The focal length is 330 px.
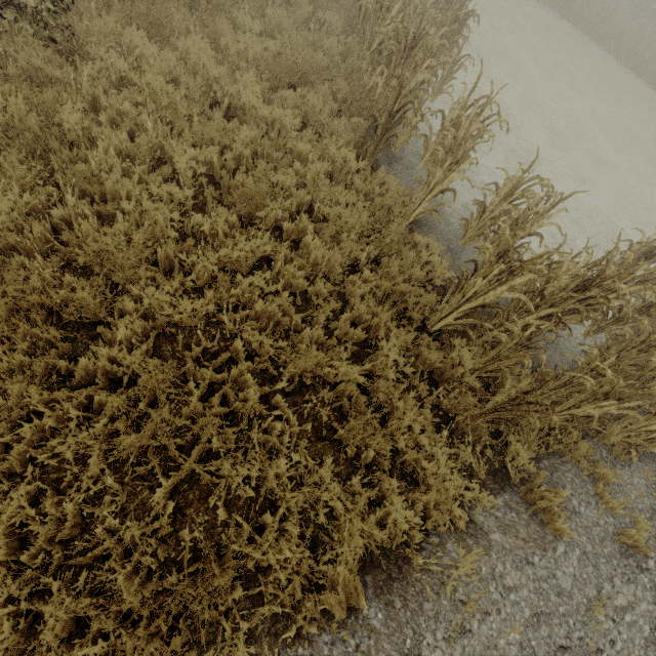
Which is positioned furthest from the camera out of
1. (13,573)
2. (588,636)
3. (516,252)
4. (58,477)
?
(516,252)

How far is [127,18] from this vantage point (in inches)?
213

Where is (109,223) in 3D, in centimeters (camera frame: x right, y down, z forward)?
(-266, -126, 398)

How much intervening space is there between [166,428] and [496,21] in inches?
990

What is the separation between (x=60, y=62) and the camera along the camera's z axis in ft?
14.8

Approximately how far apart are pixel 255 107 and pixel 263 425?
16.4ft

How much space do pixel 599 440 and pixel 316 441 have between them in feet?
13.2

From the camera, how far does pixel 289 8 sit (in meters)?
7.59

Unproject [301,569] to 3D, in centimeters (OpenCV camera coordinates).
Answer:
(-23, 211, 287)

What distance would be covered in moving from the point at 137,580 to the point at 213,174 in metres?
4.94

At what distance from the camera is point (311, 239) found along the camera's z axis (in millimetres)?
4656

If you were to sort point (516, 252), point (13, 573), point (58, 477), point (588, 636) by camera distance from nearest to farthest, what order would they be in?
point (13, 573) < point (58, 477) < point (588, 636) < point (516, 252)

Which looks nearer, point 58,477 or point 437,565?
point 58,477

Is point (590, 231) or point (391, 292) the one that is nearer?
point (391, 292)

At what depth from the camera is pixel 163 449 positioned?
3.14 meters

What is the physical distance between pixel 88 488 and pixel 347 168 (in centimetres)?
542

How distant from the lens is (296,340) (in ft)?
13.1

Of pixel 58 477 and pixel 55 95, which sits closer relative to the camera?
pixel 58 477

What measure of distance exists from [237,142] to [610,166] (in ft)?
50.3

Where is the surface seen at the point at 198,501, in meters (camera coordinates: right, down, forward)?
(-1.20, 1.61, 3.04)

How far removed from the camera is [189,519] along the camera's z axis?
2.96 m

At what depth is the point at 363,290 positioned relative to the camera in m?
4.52

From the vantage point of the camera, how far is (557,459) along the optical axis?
4.27 m
